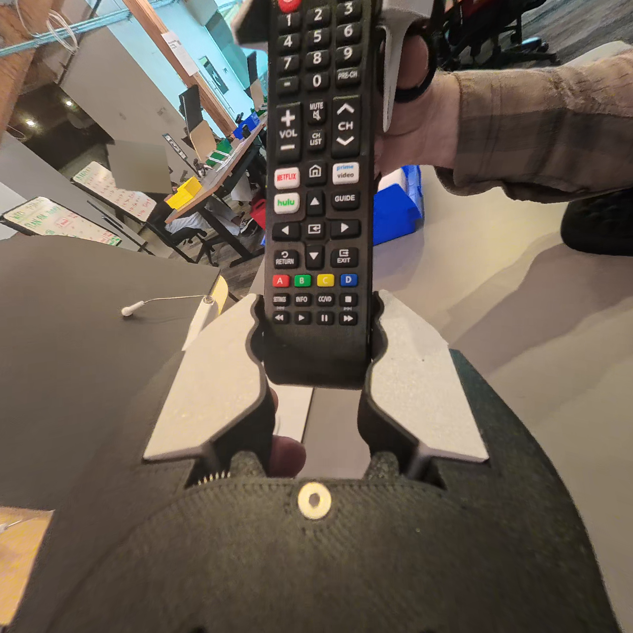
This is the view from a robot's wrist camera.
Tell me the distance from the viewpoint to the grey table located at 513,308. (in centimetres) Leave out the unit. 29.7
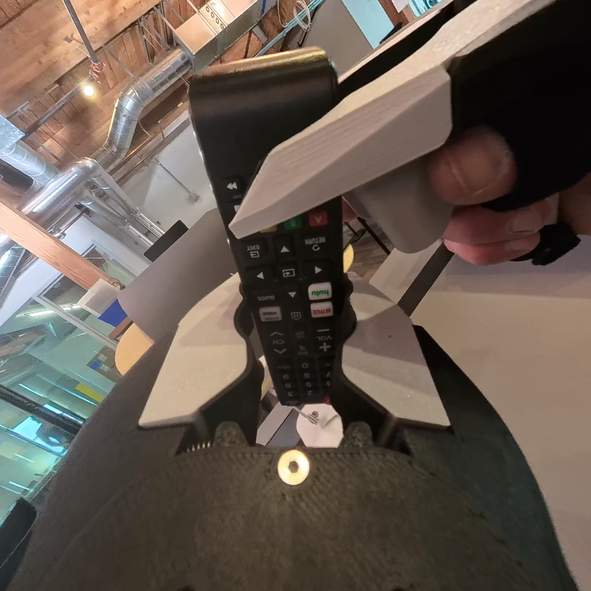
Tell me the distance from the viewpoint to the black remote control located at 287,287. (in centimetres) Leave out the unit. 10.6
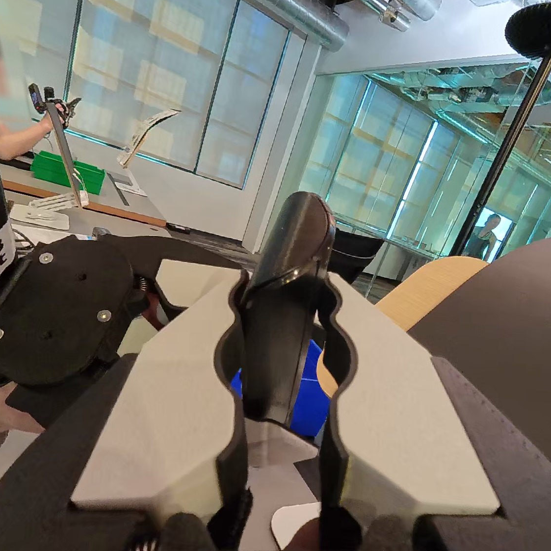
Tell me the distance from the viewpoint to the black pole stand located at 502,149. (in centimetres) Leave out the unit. 167.0
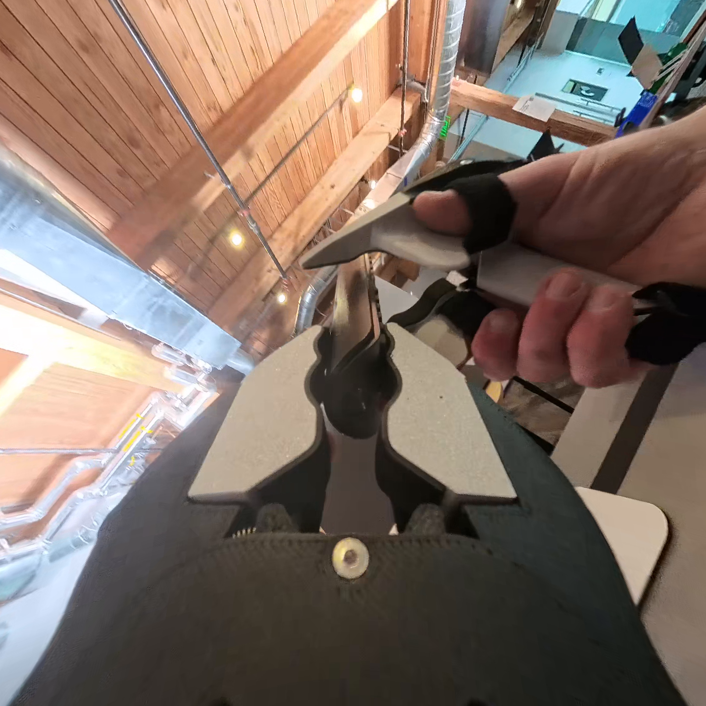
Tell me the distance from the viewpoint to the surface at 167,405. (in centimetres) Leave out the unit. 272.7
